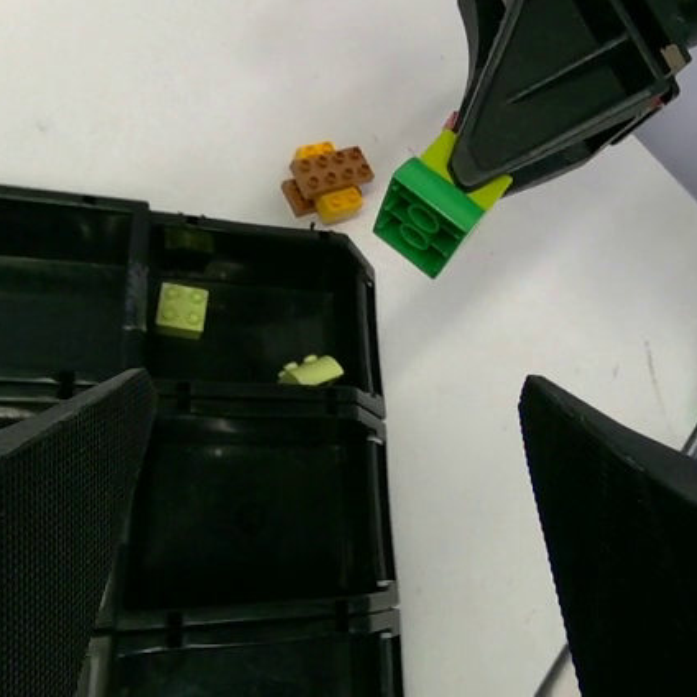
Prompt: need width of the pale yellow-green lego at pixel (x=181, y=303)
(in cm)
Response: Around 3.1 centimeters across.

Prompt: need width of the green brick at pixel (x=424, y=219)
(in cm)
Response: Around 3.1 centimeters across.

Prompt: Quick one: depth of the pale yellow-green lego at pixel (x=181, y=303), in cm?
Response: 44.7 centimeters.

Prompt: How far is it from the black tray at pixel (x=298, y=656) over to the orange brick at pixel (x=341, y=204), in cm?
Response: I'd say 32.6 centimeters.

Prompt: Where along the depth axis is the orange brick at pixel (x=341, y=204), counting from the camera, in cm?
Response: Maybe 52.0 centimeters.

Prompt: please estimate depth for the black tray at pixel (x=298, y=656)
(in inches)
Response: That's 15.8 inches.

